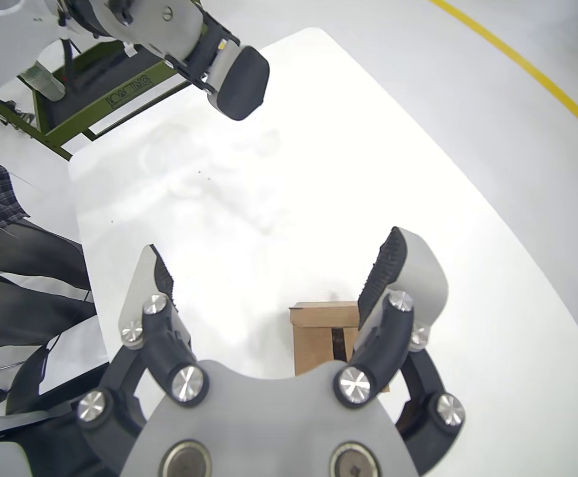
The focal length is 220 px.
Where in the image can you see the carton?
(313, 339)

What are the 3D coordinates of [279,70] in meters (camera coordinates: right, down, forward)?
(-0.019, -0.330, 0.417)

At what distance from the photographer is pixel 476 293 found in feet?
0.954

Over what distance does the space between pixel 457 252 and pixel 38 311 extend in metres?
1.009

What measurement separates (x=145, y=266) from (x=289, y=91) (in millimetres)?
424

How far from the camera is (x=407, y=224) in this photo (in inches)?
12.67

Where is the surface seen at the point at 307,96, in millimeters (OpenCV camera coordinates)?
(33, -261, 395)

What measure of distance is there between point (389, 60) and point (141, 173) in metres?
1.717

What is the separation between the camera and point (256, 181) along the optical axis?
0.360 m

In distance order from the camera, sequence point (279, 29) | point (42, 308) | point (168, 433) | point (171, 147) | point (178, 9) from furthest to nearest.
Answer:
point (279, 29) → point (42, 308) → point (171, 147) → point (178, 9) → point (168, 433)

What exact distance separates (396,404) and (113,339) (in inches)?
15.83

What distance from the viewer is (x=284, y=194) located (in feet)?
1.149

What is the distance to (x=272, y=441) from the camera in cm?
5.1

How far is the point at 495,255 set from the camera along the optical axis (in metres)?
0.301

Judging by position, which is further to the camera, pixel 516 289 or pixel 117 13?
pixel 516 289

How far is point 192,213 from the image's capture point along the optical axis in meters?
0.357

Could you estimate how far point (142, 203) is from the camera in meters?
0.370

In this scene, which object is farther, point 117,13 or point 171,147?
point 171,147
